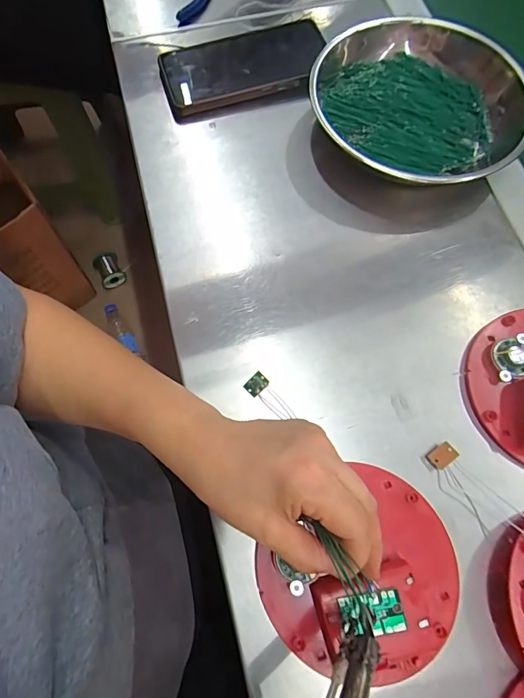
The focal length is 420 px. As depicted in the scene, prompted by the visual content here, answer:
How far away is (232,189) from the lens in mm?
372

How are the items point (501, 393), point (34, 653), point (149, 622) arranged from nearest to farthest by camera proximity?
1. point (34, 653)
2. point (501, 393)
3. point (149, 622)

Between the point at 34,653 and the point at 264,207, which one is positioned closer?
the point at 34,653

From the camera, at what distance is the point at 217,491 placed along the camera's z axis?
9.25 inches

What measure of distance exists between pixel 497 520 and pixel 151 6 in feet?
1.951

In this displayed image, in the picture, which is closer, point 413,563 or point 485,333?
point 413,563

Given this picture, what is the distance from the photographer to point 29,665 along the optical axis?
0.716 feet

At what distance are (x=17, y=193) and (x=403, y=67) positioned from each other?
2.958 ft

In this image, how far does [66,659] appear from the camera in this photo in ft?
0.873

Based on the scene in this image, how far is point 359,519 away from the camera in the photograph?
0.749 ft

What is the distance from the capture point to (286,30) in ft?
1.415

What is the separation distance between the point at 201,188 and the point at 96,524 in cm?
29.2

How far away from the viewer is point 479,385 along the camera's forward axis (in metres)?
0.328

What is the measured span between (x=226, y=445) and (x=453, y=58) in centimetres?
40.6

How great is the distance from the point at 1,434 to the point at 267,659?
264 millimetres

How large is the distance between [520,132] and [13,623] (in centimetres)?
49.4

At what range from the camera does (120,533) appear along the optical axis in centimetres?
35.7

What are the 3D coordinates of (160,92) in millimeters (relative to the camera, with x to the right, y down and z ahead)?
(-105, -259, 408)

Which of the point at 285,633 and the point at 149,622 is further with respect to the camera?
the point at 149,622

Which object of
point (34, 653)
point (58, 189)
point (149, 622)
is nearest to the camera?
point (34, 653)

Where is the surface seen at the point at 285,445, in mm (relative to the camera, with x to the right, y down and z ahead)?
(11, 52, 232)

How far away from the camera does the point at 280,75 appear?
1.318ft

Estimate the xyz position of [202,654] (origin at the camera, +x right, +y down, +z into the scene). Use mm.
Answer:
(-62, 298, 418)
